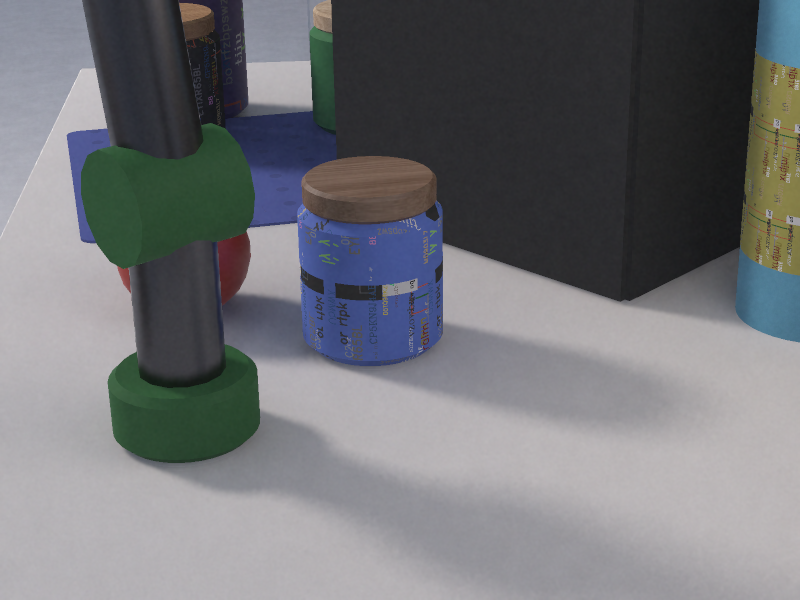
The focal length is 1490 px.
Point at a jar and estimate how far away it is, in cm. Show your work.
Position in the image: (371, 260)
Edge pixels: (370, 156), (370, 365)
Apparent span = 365 - 156 = 209 px
Real span ~ 11.8 cm
Depth = focal length * real span / apparent span = 1490 * 11.8 / 209 = 84.1 cm
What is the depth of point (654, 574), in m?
0.63
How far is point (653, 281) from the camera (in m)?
0.90
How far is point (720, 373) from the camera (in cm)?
80.3
